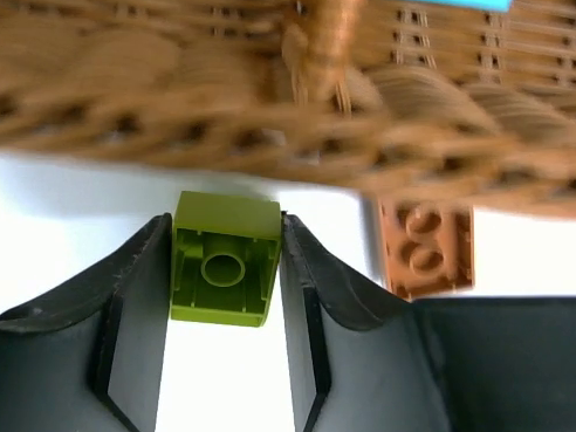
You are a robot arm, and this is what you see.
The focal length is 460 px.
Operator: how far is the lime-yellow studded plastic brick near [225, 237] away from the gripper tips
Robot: 1.5 centimeters
